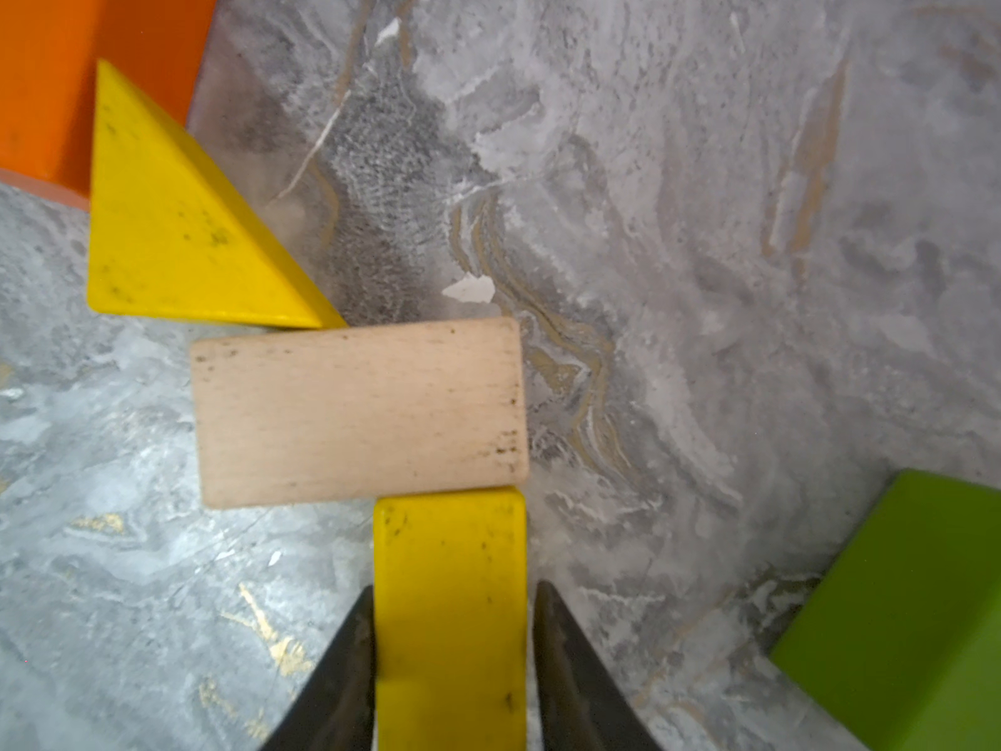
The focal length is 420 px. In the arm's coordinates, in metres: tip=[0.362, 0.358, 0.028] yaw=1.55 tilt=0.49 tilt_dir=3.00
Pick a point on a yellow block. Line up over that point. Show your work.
Yellow block: at (448, 554)
Where the gripper would land: (464, 609)
Offset right in the picture: about -0.004 m
Offset up in the picture: about 0.019 m
Picture right, in the arm's axes = (cos(yaw), sin(yaw)) = (cos(1.55), sin(1.55)) = (0.021, 1.000)
Picture up, in the arm's axes = (-sin(yaw), cos(yaw)) = (-1.000, 0.021)
Move = offset right * picture right + offset up * picture up = -0.004 * (0.021, 1.000) + 0.019 * (-1.000, 0.021) = (-0.019, -0.004) m
New position = tip + move = (0.362, 0.358) + (-0.019, -0.004) = (0.343, 0.354) m
Length of the move = sqrt((-0.019)^2 + (-0.004)^2) = 0.019 m
Lined up to begin with (within 0.02 m)? 0.019 < 0.02, so yes
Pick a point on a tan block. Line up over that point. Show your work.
Tan block: at (360, 414)
Where the gripper would land: (464, 609)
Offset right in the picture: about -0.021 m
Offset up in the picture: about 0.043 m
Picture right, in the arm's axes = (cos(yaw), sin(yaw)) = (cos(1.55), sin(1.55)) = (0.021, 1.000)
Picture up, in the arm's axes = (-sin(yaw), cos(yaw)) = (-1.000, 0.021)
Move = offset right * picture right + offset up * picture up = -0.021 * (0.021, 1.000) + 0.043 * (-1.000, 0.021) = (-0.043, -0.020) m
New position = tip + move = (0.362, 0.358) + (-0.043, -0.020) = (0.319, 0.338) m
Length of the move = sqrt((-0.043)^2 + (-0.020)^2) = 0.047 m
Lined up to begin with (within 0.02 m)? 0.047 >= 0.02, so no
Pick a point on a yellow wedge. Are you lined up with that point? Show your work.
Yellow wedge: at (172, 242)
Where the gripper would land: (464, 609)
Offset right in the picture: about -0.053 m
Offset up in the picture: about 0.070 m
Picture right, in the arm's axes = (cos(yaw), sin(yaw)) = (cos(1.55), sin(1.55)) = (0.021, 1.000)
Picture up, in the arm's axes = (-sin(yaw), cos(yaw)) = (-1.000, 0.021)
Move = offset right * picture right + offset up * picture up = -0.053 * (0.021, 1.000) + 0.070 * (-1.000, 0.021) = (-0.071, -0.052) m
New position = tip + move = (0.362, 0.358) + (-0.071, -0.052) = (0.291, 0.306) m
Length of the move = sqrt((-0.071)^2 + (-0.052)^2) = 0.088 m
Lined up (within 0.02 m)? 0.088 >= 0.02, so no
